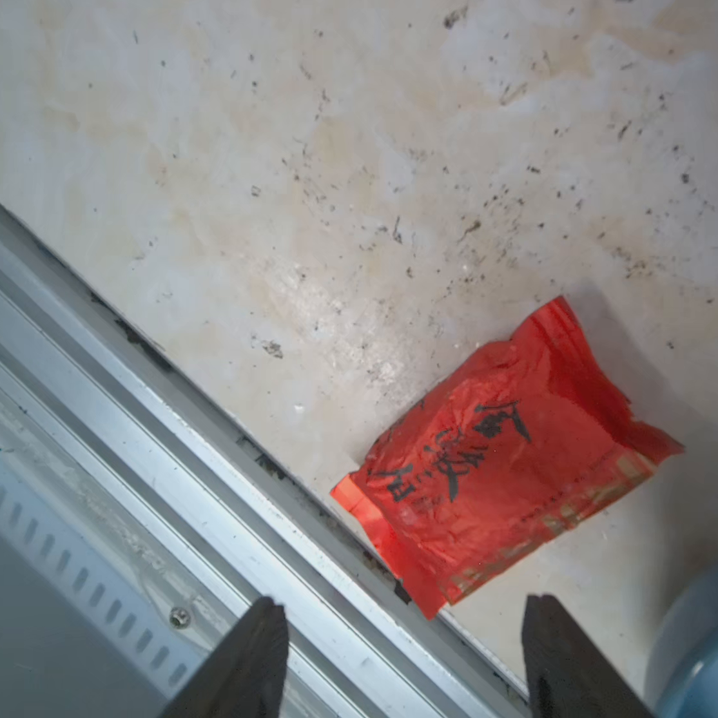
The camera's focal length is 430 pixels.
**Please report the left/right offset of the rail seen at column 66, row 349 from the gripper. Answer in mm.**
Should be 151 millimetres to the left.

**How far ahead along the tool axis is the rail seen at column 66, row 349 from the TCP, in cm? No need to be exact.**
Around 11 centimetres to go.

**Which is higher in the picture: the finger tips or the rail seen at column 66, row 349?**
In the picture, the rail seen at column 66, row 349 appears higher than the finger tips.

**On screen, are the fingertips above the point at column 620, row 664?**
Yes.

